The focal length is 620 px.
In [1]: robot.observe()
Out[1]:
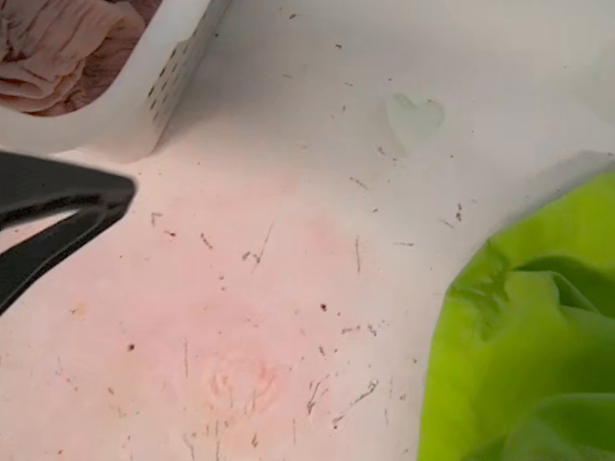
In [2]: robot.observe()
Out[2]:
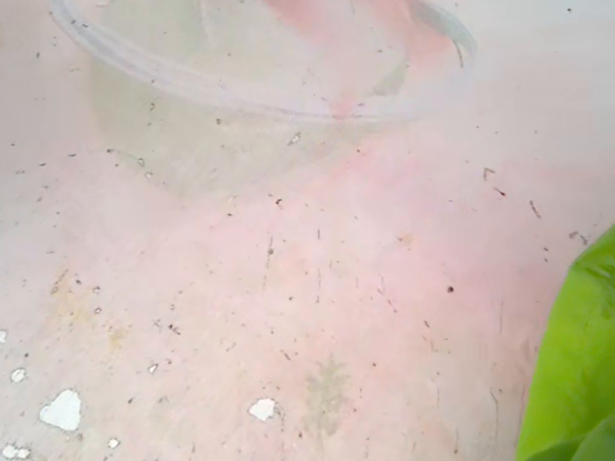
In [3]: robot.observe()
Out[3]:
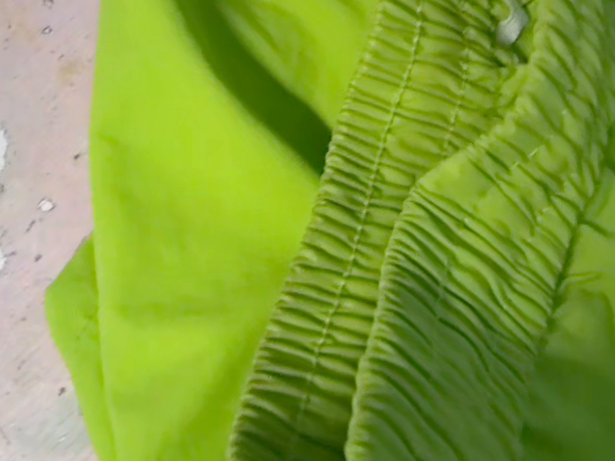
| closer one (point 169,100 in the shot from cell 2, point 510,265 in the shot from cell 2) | point 510,265 in the shot from cell 2 |
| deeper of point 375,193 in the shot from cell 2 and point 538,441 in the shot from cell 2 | point 375,193 in the shot from cell 2 |
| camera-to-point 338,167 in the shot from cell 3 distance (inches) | 7.0 |
